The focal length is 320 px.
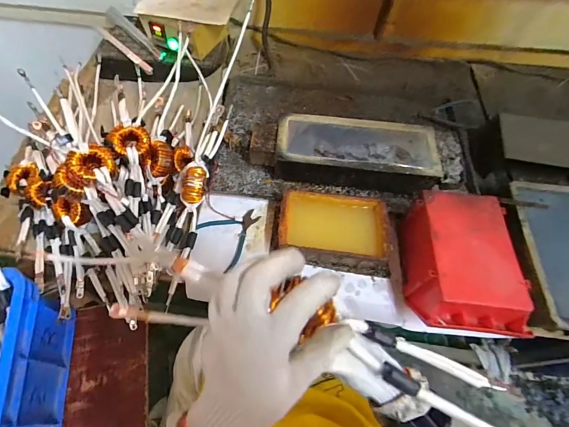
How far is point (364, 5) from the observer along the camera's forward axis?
97.6 centimetres

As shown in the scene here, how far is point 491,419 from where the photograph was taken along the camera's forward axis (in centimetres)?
132.9

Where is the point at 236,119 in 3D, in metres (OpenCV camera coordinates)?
(-0.129, -0.249, 0.838)

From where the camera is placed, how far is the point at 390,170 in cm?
68.7

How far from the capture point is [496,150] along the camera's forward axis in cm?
82.9

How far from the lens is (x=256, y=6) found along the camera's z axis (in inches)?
39.32

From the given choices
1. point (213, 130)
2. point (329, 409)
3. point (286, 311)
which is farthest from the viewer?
point (213, 130)

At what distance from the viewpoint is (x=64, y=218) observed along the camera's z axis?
1.930 feet

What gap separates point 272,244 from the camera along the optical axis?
66.6 cm

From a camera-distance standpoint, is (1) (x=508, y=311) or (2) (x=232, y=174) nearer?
(1) (x=508, y=311)

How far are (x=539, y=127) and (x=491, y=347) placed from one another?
0.82 metres

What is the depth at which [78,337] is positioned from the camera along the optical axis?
645mm

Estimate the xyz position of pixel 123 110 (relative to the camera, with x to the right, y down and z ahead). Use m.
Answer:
(-0.342, -0.219, 0.647)

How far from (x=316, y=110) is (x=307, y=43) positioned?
362 mm

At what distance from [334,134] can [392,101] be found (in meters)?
0.34

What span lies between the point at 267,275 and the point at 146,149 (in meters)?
0.49

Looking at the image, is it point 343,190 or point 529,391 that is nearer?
point 343,190

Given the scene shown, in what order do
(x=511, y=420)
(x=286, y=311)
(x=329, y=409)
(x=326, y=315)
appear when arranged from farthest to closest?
(x=511, y=420) → (x=329, y=409) → (x=326, y=315) → (x=286, y=311)

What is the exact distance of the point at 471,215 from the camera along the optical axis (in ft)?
1.95

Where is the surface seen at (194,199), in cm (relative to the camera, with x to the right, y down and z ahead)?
(-19.1, -3.0, 65.9)

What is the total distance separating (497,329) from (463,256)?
119mm

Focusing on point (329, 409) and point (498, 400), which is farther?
point (498, 400)

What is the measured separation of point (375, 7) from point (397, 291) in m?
0.84
